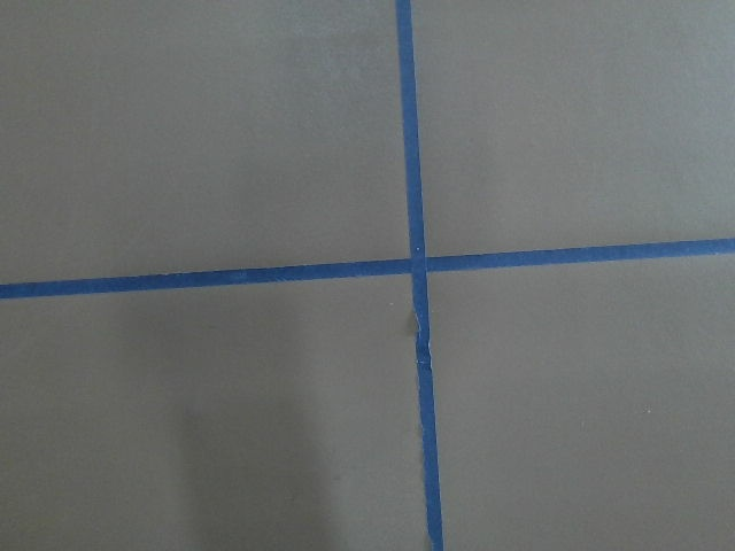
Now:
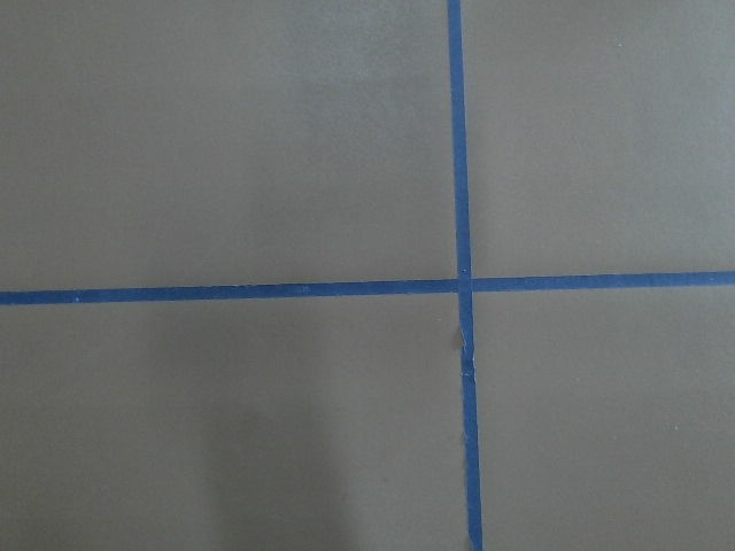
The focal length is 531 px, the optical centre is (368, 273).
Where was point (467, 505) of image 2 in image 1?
[426, 501]
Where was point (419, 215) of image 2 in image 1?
[367, 189]
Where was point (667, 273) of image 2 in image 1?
[640, 245]
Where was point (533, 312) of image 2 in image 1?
[493, 292]
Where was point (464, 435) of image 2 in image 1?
[421, 427]
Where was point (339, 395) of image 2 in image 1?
[284, 389]
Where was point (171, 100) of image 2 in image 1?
[85, 67]
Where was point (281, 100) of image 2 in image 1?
[209, 63]
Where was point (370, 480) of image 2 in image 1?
[321, 478]
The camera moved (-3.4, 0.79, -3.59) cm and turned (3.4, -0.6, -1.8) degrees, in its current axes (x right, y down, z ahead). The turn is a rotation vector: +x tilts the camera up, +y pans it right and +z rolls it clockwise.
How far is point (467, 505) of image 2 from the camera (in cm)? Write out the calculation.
In image 1: (426, 501)
Lens distortion: small
With the camera's turn undone = (426, 501) rotated by (-3.4, 0.6, 1.8) degrees = (425, 542)
Disparity in x = 425 - 467 = -42 px
Pixels from centre = 425 - 368 = 57 px
Depth = (focal length * move right - pixels from centre * move ahead) / disparity = (531 * (-3.4) - 57 * (-3.59)) / (-42) = (-1805.4 - (-204.63)) / (-42) = -1600.77 / (-42) = 38.1 cm
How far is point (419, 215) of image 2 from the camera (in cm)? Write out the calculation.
In image 1: (367, 189)
Lens distortion: small
With the camera's turn undone = (367, 189) rotated by (-3.4, 0.6, 1.8) degrees = (375, 221)
Disparity in x = 375 - 419 = -44 px
Pixels from centre = 375 - 368 = 7 px
Depth = (focal length * move right - pixels from centre * move ahead) / disparity = (531 * (-3.4) - 7 * (-3.59)) / (-44) = (-1805.4 - (-25.13)) / (-44) = -1780.27 / (-44) = 40.5 cm
